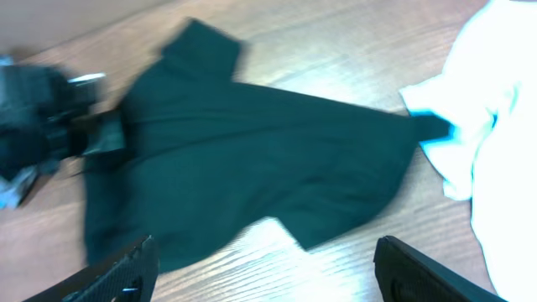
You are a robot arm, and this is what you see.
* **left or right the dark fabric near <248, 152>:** left
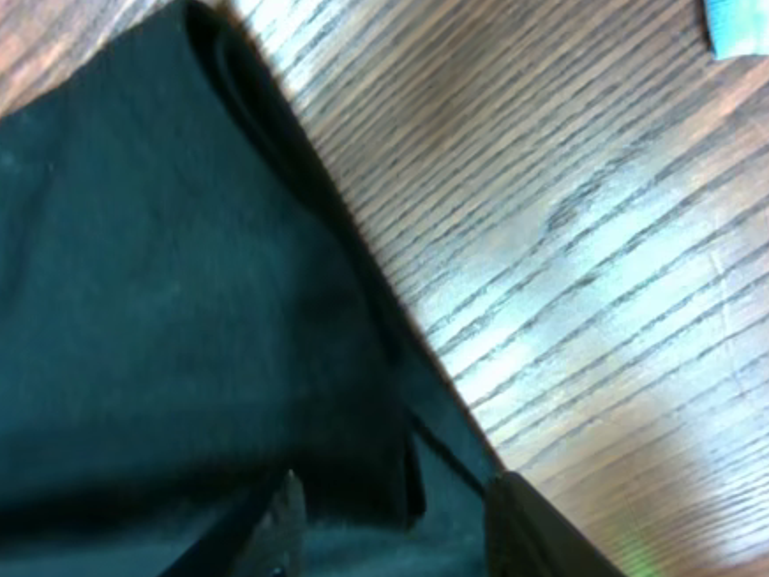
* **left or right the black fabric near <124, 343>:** left
